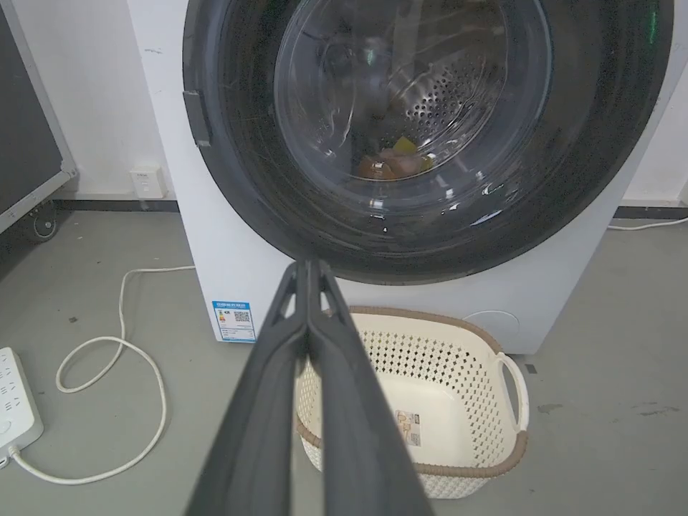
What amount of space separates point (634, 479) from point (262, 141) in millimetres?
733

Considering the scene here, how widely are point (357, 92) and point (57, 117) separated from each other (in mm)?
1043

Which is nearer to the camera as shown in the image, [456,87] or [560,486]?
[456,87]

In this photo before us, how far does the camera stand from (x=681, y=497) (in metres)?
0.53

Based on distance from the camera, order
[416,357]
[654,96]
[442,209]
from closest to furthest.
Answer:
1. [654,96]
2. [442,209]
3. [416,357]

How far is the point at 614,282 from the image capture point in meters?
0.90

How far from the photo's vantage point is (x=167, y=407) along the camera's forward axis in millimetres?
604

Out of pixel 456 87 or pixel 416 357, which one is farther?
pixel 416 357

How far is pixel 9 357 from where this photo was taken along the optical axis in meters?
0.64

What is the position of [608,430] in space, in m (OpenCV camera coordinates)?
(0.440, 0.288, 0.607)

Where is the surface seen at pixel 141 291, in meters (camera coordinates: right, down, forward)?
(-0.507, 0.085, 0.838)

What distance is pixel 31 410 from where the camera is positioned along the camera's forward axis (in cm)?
55.6

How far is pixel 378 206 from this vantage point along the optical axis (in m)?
0.50

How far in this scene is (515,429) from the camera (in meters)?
0.45

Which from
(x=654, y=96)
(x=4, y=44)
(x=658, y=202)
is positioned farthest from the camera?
(x=658, y=202)

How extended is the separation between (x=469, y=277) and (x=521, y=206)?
6.18 inches

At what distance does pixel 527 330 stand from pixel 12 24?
138.4 centimetres

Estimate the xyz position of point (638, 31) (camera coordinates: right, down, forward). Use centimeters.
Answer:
(27.6, -21.2, 32.7)

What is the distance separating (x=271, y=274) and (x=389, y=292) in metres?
0.20

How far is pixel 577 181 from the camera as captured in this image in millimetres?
417

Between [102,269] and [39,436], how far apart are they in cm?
47.2

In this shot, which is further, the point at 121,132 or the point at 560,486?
the point at 121,132

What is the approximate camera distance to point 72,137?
0.99 metres
